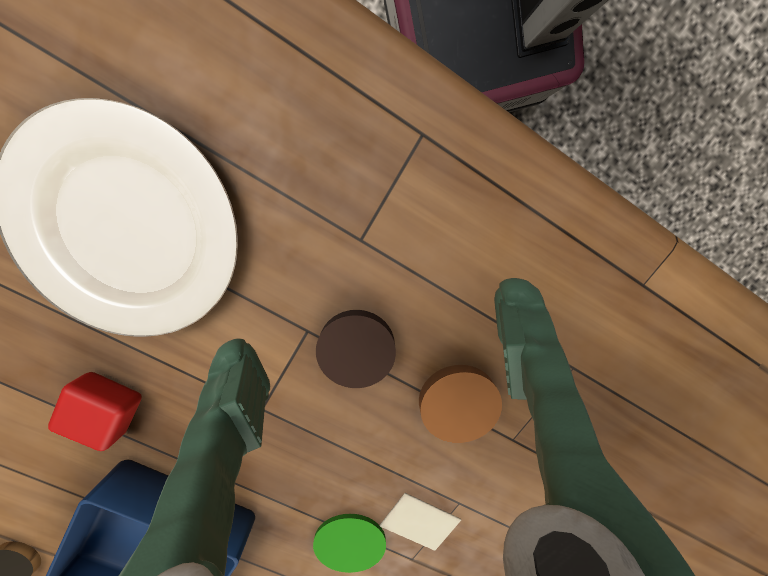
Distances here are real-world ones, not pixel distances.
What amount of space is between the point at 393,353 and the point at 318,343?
62mm

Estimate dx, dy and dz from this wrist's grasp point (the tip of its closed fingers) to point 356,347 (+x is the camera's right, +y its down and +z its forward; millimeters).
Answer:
(-19, 28, 120)

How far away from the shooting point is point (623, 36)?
0.94m

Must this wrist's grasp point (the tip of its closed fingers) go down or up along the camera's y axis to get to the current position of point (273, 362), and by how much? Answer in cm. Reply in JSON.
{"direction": "down", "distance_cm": 4.4}

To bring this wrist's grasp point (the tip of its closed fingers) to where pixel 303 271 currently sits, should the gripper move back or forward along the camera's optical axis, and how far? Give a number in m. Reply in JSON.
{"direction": "forward", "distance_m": 0.117}

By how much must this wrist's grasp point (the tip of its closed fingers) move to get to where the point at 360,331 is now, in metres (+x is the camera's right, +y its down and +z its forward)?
(-0.015, 0.014, 0.117)

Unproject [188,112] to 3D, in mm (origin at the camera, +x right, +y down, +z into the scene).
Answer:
(-138, -124, 219)

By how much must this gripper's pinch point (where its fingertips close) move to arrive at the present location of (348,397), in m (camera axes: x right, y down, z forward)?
(-0.029, 0.079, 0.149)

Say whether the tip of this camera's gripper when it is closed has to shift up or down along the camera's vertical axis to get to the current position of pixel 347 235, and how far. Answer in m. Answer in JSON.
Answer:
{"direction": "up", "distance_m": 0.063}

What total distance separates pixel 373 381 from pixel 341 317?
0.207 ft

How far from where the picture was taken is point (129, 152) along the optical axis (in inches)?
8.57

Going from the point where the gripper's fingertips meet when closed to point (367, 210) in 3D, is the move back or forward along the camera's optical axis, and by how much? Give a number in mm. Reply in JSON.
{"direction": "forward", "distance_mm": 105}

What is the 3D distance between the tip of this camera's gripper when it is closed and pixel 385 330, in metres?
0.12

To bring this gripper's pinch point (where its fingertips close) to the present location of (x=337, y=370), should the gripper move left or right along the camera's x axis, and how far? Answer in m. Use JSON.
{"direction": "left", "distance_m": 0.035}

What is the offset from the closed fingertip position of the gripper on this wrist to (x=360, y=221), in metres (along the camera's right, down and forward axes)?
(-0.015, -0.073, 0.107)

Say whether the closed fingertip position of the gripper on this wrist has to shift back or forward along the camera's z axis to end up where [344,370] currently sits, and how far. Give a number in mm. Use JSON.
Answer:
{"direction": "forward", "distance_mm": 126}

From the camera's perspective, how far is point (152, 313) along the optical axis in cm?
24.5

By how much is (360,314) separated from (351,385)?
0.06 metres

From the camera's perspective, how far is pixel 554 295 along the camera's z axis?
261mm

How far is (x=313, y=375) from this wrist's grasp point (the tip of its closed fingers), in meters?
0.16
